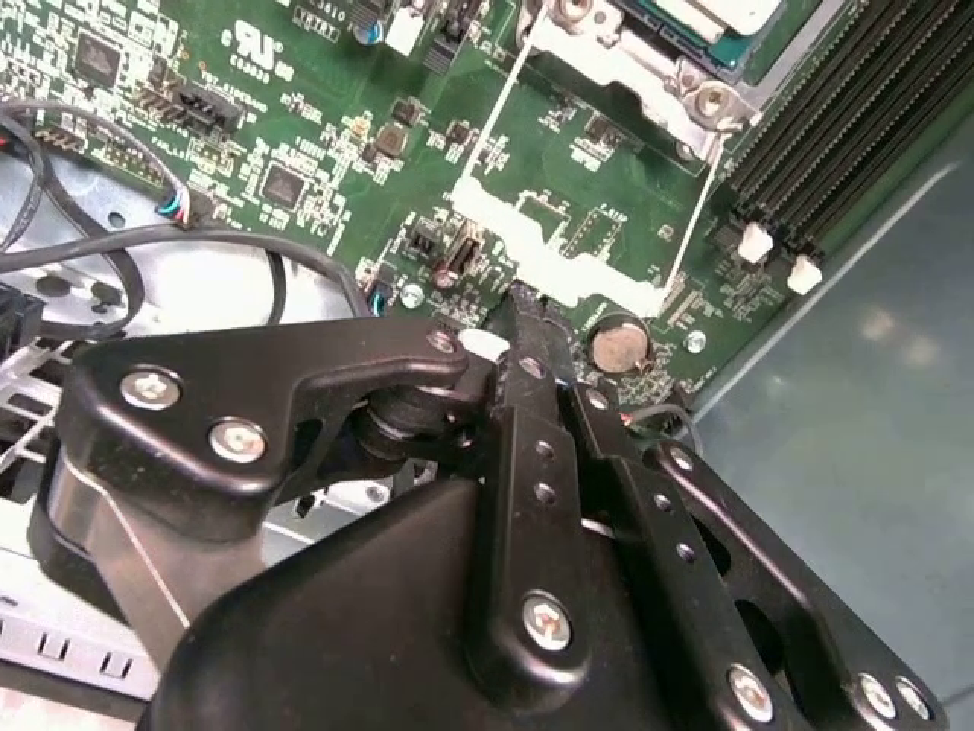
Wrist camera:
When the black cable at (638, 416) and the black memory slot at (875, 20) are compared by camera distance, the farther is the black cable.
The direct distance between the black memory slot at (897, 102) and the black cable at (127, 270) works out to 9 in.
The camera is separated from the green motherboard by 7 in.
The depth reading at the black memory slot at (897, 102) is 7 in.
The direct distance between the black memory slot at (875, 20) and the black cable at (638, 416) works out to 5 in.
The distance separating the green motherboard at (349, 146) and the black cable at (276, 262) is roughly 2 in.
